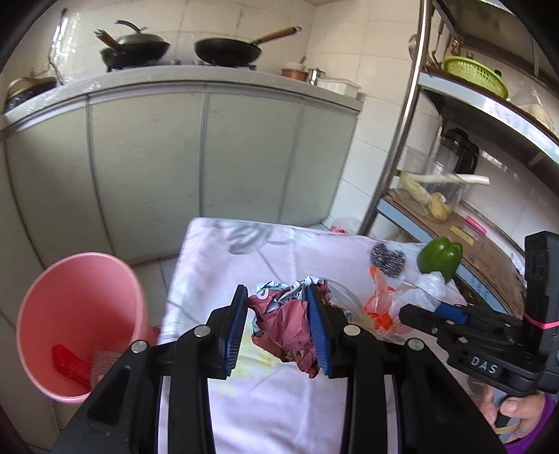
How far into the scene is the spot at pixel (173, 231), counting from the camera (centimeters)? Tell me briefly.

80.3 centimeters.

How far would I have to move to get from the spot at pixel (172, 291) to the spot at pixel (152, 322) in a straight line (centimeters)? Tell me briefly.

About 58.3 centimeters apart.

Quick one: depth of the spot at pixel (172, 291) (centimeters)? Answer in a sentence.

It's 24.6 centimeters away.

